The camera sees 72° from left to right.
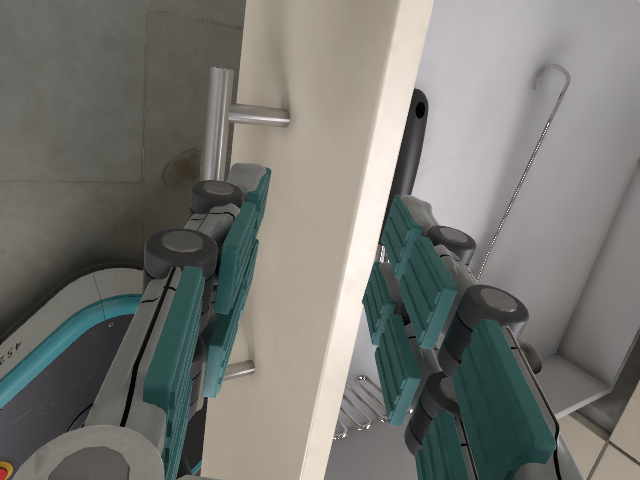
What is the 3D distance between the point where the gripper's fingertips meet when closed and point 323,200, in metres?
0.067

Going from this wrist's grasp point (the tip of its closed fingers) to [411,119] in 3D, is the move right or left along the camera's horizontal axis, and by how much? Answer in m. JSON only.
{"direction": "right", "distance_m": 0.062}

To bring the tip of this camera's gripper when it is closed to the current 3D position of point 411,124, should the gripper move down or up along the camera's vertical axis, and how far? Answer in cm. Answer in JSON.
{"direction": "up", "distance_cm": 8.7}

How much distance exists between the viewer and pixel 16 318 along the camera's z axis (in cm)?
83.1

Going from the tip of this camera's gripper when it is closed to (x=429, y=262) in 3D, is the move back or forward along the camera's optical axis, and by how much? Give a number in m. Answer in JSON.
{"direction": "back", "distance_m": 0.033}

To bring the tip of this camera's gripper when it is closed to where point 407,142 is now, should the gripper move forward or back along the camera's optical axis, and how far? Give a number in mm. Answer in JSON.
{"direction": "forward", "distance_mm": 155}

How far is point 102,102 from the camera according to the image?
767 mm

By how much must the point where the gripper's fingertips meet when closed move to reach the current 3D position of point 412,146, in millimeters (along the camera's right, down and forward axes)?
(64, -73, 158)

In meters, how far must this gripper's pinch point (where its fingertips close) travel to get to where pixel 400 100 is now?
0.079

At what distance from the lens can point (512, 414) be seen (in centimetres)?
7.3

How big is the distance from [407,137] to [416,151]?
1.3cm

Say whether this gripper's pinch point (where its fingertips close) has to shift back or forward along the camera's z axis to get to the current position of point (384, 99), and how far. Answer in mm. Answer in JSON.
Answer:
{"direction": "forward", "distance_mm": 26}

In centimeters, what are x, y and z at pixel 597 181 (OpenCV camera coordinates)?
(32.2, -6.8, 51.5)

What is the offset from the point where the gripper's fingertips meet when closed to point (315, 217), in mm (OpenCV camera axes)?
(-2, -20, 68)

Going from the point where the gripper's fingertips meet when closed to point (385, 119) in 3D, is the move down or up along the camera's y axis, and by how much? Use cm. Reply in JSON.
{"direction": "up", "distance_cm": 5.7}

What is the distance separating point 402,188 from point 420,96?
0.063 metres

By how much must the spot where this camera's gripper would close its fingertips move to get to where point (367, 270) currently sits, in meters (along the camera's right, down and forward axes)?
(0.022, 0.006, 0.059)

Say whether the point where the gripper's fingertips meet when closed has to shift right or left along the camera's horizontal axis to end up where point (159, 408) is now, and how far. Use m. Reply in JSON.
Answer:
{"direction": "left", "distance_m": 0.023}

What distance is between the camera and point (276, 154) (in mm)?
246
